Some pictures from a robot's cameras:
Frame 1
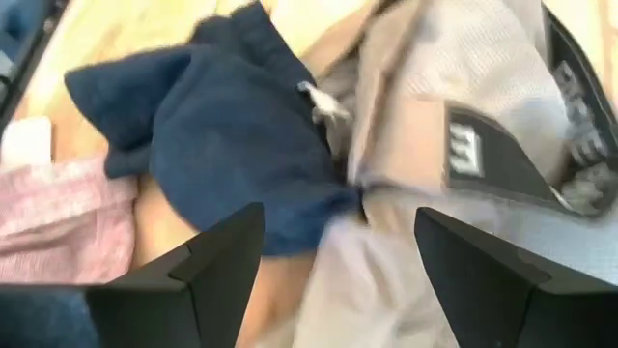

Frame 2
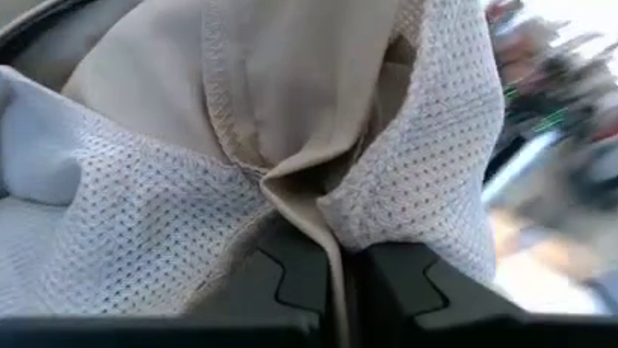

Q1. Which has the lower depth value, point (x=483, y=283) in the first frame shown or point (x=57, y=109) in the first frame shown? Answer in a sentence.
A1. Between point (x=483, y=283) in the first frame shown and point (x=57, y=109) in the first frame shown, the one more in the foreground is point (x=483, y=283) in the first frame shown.

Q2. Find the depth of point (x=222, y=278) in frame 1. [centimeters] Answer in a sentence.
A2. The camera depth at point (x=222, y=278) in frame 1 is 7.2 cm.

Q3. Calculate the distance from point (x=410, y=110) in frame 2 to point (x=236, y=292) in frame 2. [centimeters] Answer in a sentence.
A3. The Euclidean distance from point (x=410, y=110) in frame 2 to point (x=236, y=292) in frame 2 measures 4.1 cm.

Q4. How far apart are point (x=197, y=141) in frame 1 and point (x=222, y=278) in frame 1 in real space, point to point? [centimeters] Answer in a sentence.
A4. Taking depth into account, point (x=197, y=141) in frame 1 and point (x=222, y=278) in frame 1 are 13.8 cm apart.

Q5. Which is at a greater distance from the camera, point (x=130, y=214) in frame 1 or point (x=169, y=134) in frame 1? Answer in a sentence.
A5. In terms of distance to the camera, between point (x=130, y=214) in frame 1 and point (x=169, y=134) in frame 1 the larger belongs to point (x=130, y=214) in frame 1.

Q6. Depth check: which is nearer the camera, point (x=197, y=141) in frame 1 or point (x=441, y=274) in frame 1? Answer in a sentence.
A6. Out of point (x=197, y=141) in frame 1 and point (x=441, y=274) in frame 1, closest to the camera is point (x=441, y=274) in frame 1.

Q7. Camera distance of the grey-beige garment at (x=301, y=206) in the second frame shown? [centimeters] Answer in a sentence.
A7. The grey-beige garment at (x=301, y=206) in the second frame shown has a depth from the camera of 8.9 cm.

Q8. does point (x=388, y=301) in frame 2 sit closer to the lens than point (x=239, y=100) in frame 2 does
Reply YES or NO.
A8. YES

